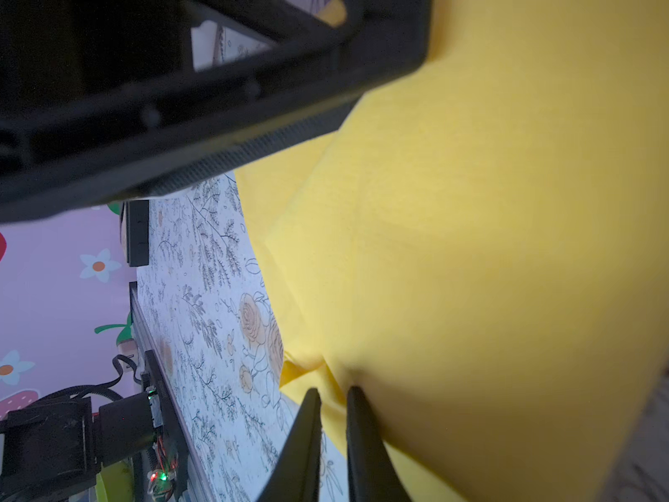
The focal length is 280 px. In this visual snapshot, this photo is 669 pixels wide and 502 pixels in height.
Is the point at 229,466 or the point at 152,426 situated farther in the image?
the point at 152,426

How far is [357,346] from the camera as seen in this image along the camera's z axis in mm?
94

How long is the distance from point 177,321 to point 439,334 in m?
0.309

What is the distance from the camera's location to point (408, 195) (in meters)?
0.068

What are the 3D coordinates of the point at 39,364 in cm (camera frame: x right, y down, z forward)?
(-54.6, 19.7, 52.2)

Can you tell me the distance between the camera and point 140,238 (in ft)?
1.319

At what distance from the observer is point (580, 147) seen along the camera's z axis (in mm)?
47

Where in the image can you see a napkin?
(501, 260)

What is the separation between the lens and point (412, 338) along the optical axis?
0.080m

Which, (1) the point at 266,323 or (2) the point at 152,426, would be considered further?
(2) the point at 152,426

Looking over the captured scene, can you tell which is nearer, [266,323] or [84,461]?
[266,323]

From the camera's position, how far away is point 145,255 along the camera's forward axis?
41.5cm

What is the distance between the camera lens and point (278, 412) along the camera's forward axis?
0.488 feet

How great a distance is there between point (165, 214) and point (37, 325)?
0.425m

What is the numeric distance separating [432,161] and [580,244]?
0.101 ft

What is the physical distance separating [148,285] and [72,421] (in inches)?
7.13

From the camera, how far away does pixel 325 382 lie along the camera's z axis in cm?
10.3

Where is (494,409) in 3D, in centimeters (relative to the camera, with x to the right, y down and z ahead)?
(3.8, 3.6, 6.8)
